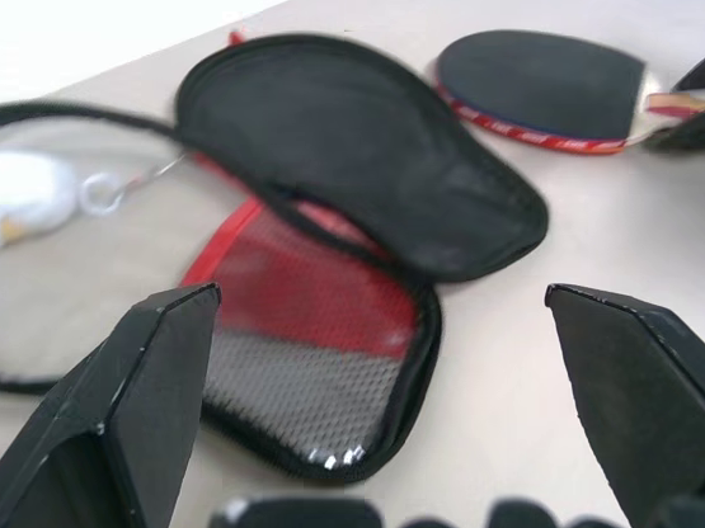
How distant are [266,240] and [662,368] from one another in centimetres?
20.8

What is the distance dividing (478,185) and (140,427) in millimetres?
264

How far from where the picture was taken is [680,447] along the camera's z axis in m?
0.07

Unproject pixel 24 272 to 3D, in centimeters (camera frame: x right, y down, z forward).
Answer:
(-15.8, 0.4, 23.8)

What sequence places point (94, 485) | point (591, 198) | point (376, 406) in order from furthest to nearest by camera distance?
point (591, 198)
point (376, 406)
point (94, 485)

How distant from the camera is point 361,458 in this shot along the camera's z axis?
19.2 cm

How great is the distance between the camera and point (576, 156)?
0.33 meters

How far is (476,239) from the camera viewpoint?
0.27m

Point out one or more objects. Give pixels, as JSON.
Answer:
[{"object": "ring", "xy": [3, 198]}]

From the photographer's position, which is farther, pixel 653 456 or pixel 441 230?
pixel 441 230

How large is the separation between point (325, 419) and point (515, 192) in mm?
179

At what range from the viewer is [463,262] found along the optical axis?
257 millimetres

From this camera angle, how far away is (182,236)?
10.22 inches

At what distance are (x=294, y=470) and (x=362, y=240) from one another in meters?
0.12

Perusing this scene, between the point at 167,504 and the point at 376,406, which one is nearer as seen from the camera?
the point at 167,504

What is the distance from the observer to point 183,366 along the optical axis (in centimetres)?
8.2

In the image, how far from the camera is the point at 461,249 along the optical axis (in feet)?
0.86

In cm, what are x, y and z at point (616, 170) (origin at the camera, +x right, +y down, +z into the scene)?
(16.8, -6.0, 32.1)
